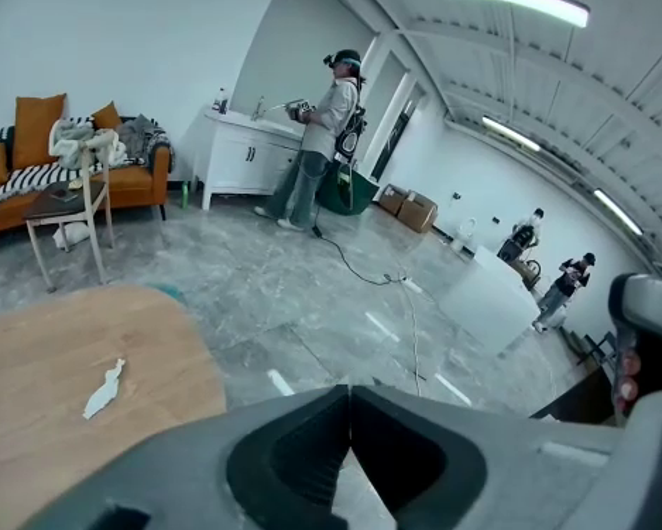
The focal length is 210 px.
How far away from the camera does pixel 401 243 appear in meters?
3.012

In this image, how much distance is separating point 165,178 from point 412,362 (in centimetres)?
199.8

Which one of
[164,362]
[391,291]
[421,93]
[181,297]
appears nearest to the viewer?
[164,362]

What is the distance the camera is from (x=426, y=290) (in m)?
2.066

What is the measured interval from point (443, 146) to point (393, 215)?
2.461 m

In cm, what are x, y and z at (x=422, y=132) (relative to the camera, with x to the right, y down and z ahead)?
(196.9, -297.0, 407.5)

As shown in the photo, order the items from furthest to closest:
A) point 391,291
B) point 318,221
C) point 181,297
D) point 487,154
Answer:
point 487,154, point 318,221, point 391,291, point 181,297

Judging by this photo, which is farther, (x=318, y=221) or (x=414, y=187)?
(x=414, y=187)

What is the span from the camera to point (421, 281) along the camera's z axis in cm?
218.6

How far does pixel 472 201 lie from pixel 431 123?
206.5 cm

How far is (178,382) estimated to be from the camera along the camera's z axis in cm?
31.6

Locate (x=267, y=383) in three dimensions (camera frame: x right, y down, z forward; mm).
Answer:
(-272, 490, 801)

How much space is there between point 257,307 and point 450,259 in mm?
3531

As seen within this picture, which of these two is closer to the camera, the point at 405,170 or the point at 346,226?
the point at 346,226

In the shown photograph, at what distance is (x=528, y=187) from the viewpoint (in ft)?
11.559

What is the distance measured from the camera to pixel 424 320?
1.608 m

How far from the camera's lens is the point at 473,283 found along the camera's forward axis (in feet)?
5.289

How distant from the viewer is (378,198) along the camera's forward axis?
452.0 centimetres

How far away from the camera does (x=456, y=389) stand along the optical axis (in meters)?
1.093

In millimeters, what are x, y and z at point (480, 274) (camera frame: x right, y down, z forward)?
(1267, 71, 1565)

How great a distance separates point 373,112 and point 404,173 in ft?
6.032

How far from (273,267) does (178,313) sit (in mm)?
1027

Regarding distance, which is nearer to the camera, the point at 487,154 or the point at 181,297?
the point at 181,297
